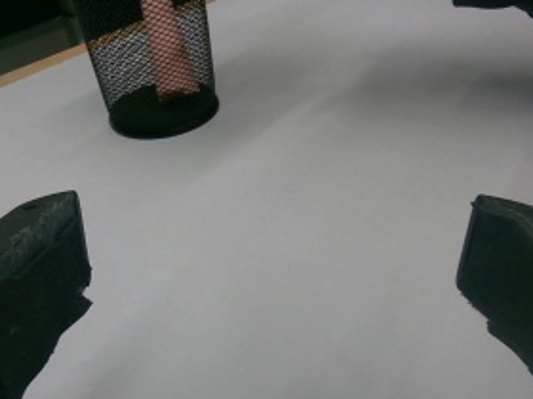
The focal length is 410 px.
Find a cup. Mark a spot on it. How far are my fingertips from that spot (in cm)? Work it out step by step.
Where the fingertips would meet: at (261, 210), depth ≈ 10.8 cm
Cup: at (126, 65), depth ≈ 26.2 cm
Ahead = object depth − fingertip depth = 26.2 − 10.8 = 15.4 cm
Right of the fingertips ≈ -7.9 cm
Down from the fingertips ≈ -9.9 cm
Straight-line distance = √(ahead² + right² + down²) = √(15.4² + (-7.9)² + (-9.9)²) = 19.9 cm
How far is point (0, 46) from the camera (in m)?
1.54
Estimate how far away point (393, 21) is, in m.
0.43
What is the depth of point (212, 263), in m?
0.19
